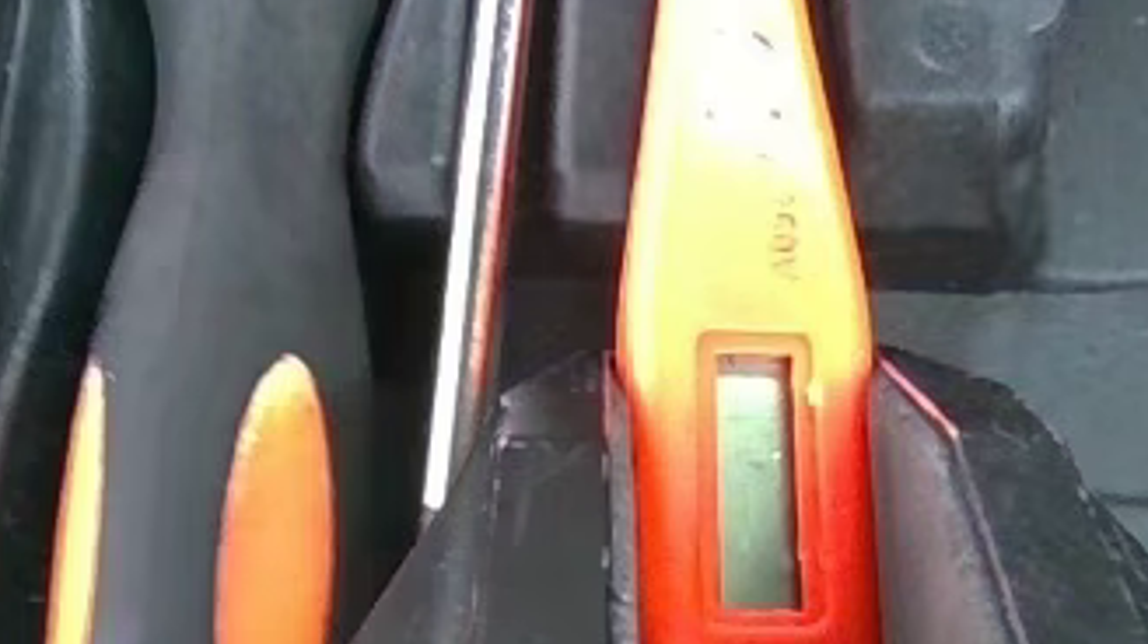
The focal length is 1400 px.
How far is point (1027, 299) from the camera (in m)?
0.123
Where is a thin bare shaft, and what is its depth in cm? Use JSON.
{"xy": [498, 78], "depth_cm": 11.4}
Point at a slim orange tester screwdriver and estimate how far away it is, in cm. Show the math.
Pixel: (736, 495)
Edge pixels: (620, 360), (869, 354)
Span in pixels = √((869 − 620)² + (360 − 354)²) = 249 px
Actual span ≈ 1.6 cm
Depth = focal length × actual span / span in pixels = 1400 × 1.6 / 249 = 9.0 cm
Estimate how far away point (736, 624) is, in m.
0.085
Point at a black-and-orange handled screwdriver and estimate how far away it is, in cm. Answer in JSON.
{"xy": [201, 533], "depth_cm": 10.3}
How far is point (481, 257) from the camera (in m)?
0.111
